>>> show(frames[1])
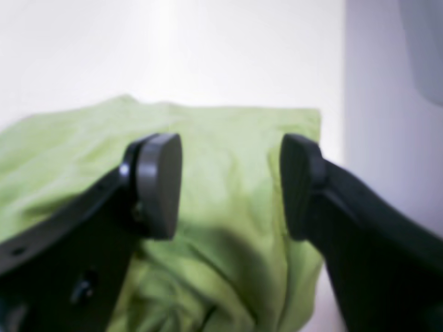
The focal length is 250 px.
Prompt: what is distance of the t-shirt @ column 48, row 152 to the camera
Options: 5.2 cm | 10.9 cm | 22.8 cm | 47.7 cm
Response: 22.8 cm

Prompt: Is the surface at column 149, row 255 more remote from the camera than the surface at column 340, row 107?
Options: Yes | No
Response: No

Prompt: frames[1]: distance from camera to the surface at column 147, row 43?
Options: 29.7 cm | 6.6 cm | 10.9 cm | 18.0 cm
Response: 29.7 cm

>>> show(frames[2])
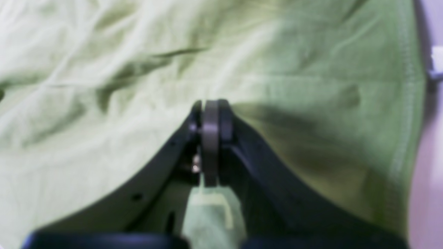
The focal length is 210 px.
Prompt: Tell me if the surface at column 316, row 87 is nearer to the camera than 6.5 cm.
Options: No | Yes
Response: No

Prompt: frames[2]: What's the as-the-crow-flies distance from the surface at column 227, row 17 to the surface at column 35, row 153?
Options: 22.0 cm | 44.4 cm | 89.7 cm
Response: 22.0 cm

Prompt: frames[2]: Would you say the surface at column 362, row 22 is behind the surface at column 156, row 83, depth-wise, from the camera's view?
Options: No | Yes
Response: No

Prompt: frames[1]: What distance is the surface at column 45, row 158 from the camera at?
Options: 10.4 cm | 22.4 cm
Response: 22.4 cm

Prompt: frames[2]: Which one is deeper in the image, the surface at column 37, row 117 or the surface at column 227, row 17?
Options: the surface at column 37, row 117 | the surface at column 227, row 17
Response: the surface at column 37, row 117

